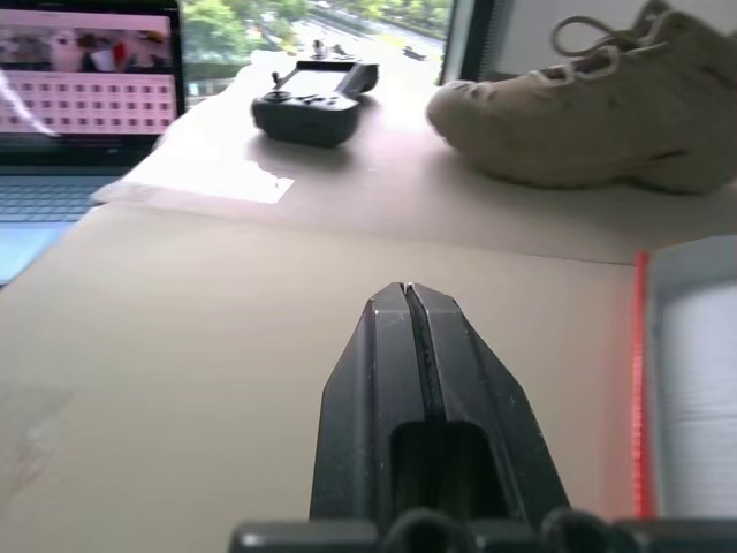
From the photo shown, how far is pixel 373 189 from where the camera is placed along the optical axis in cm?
29.1

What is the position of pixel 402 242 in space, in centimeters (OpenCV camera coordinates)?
(1.8, -1.8, 24.7)

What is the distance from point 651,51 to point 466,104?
111mm

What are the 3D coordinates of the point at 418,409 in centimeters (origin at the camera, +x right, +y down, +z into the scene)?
(0.7, 1.8, 6.2)

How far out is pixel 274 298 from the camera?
198 millimetres

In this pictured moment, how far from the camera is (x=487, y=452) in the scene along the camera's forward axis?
6.1 centimetres

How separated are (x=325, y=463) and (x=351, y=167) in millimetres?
282

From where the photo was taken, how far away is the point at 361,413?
62 millimetres

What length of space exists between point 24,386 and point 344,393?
0.481 ft

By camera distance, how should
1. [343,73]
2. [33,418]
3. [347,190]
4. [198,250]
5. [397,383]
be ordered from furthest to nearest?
[343,73]
[347,190]
[198,250]
[33,418]
[397,383]

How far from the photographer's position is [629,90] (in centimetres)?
27.4

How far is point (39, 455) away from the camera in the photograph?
0.454 feet

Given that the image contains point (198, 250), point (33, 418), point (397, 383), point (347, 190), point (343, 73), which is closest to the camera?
point (397, 383)

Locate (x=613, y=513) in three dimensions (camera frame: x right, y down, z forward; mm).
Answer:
(65, 63, 119)

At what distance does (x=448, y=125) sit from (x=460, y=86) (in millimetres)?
29

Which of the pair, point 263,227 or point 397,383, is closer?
point 397,383

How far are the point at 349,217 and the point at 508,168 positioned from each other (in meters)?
0.128

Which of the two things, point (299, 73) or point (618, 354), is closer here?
point (618, 354)

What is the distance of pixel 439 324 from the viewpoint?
7.7 cm

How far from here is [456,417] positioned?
0.204 ft

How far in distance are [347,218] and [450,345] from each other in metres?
0.196

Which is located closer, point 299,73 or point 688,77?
point 688,77

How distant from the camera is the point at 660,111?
27.5 centimetres
